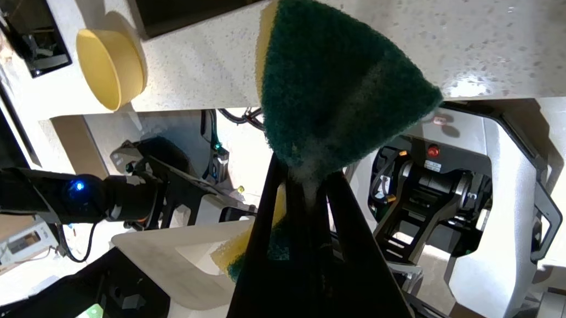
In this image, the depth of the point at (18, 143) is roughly 1194 millimetres.
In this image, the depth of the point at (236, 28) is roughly 359 millimetres.
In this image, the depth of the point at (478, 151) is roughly 852 millimetres.
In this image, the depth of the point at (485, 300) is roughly 985 millimetres.
